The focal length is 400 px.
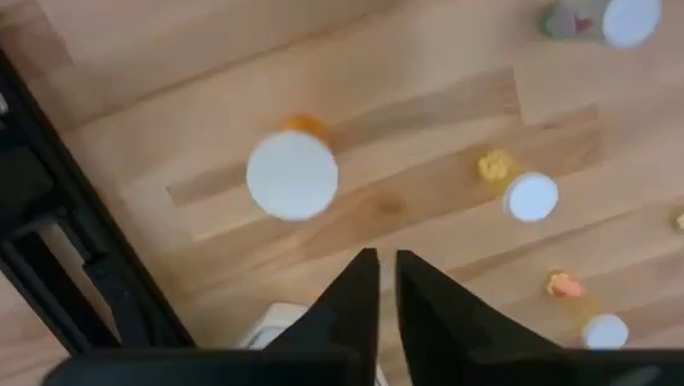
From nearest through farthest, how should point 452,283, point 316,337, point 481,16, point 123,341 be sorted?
point 316,337
point 452,283
point 481,16
point 123,341

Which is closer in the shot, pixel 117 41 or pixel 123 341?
pixel 117 41

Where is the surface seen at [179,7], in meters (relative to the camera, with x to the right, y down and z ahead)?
(-0.092, -0.104, 0.226)

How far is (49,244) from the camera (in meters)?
0.278

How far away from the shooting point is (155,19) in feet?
0.749

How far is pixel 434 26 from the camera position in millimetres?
231

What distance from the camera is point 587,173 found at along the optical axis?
0.267 metres

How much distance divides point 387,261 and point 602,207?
15.8cm

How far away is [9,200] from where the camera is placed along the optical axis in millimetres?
209

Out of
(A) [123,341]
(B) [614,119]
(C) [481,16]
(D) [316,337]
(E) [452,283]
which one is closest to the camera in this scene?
(D) [316,337]

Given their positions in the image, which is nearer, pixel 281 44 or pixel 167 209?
pixel 281 44

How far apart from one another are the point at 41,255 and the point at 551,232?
358 mm

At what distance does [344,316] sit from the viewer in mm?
67

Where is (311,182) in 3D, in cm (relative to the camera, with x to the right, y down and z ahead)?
(-1.5, -0.5, 20.1)

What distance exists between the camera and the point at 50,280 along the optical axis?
0.277 meters

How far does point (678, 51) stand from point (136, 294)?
38.6 cm

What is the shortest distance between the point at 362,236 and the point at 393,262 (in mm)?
32

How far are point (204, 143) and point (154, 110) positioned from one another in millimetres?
35

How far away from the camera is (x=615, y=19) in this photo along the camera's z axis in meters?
0.174

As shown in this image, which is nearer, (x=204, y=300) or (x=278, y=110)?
(x=278, y=110)

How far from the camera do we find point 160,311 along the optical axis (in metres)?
0.291

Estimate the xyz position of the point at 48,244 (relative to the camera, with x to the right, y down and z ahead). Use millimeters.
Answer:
(-204, 36, 278)

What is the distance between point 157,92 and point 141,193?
70 mm
